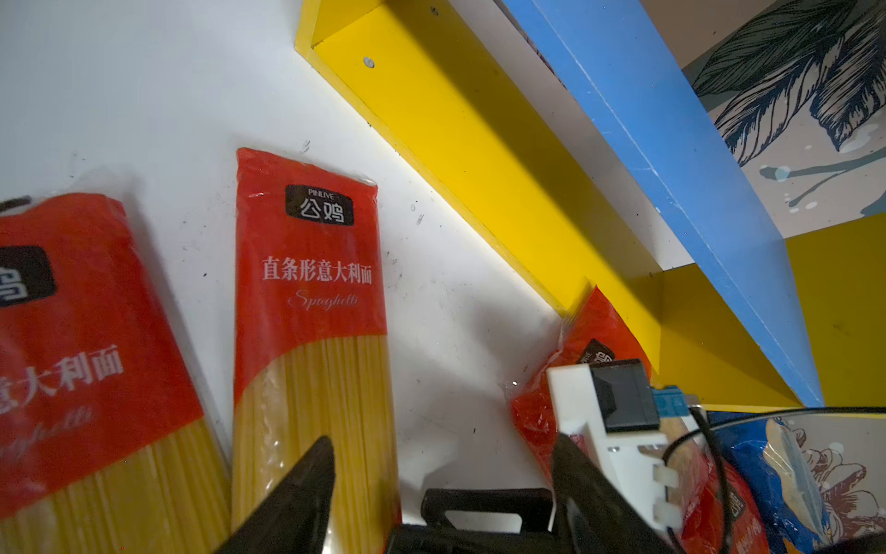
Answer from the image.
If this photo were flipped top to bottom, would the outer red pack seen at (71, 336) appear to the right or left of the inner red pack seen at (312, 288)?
left

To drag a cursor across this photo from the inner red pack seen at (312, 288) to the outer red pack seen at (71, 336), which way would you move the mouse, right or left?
left

